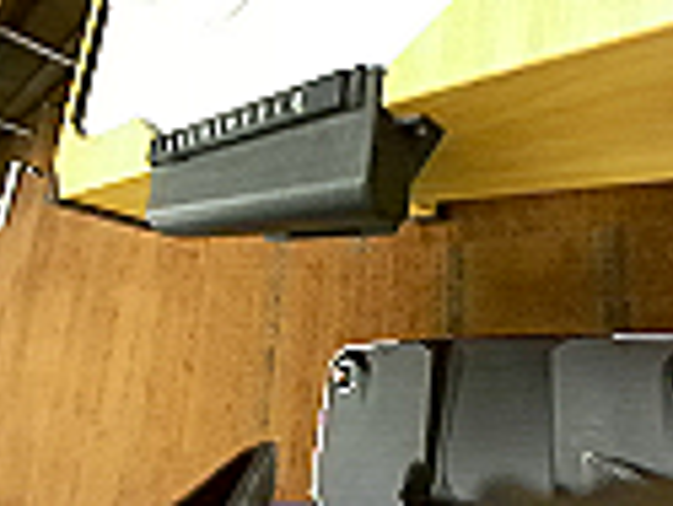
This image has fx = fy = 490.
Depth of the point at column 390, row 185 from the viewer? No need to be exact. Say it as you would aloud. Two hundred forty-five millimetres.
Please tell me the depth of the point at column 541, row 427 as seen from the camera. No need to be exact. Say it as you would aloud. Six hundred fifty-one millimetres.
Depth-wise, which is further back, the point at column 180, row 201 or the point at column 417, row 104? The point at column 180, row 201.
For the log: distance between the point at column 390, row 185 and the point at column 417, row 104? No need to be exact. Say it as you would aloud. Forty-one millimetres.
